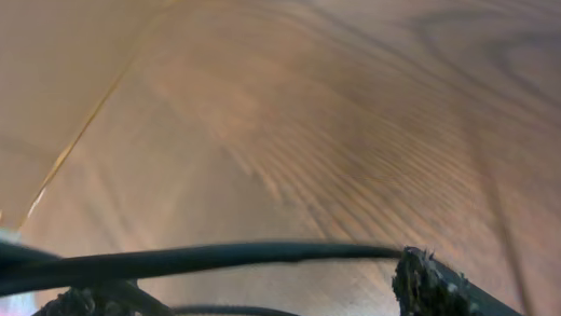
What's the straight distance from the spot at pixel (100, 298) over to the spot at pixel (284, 91), in cm? Return JSON.
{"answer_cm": 40.9}
Depth reading at the spot at pixel (284, 91), in cm? Return JSON.
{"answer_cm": 46.6}
What depth does the camera see the spot at pixel (149, 150) at, in cm? Return JSON.
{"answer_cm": 57.9}
I'd like the distance from the camera to the spot at pixel (521, 303). Measure in cm. Return JSON.
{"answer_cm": 27.0}
